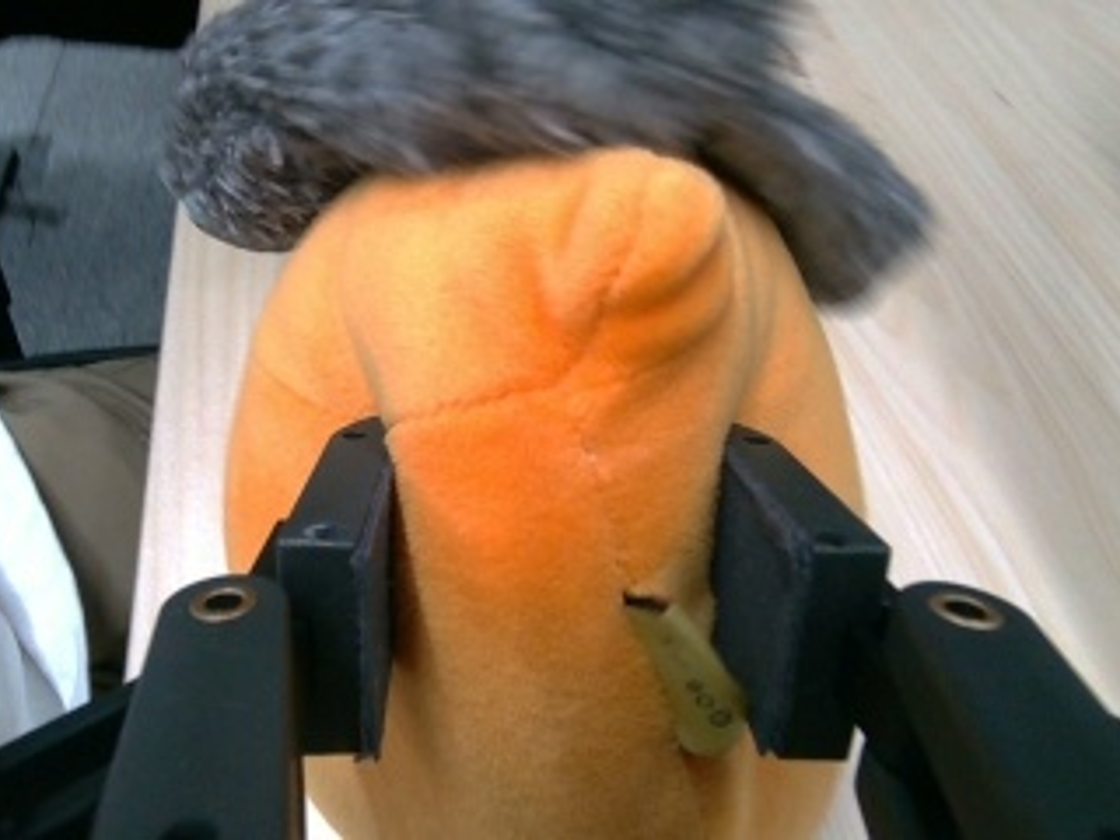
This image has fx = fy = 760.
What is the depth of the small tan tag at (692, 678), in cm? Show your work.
True size ≈ 1.8 cm
Endpoints: (669, 602), (715, 752)
Size in the image = √((715 - 669)² + (752 - 602)²) = 157 px
Depth = focal length · true size / size in the image = 760 · 1.8 / 157 = 8.7 cm
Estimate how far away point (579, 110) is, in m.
0.085
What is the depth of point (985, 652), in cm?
6.0
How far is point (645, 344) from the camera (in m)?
0.082
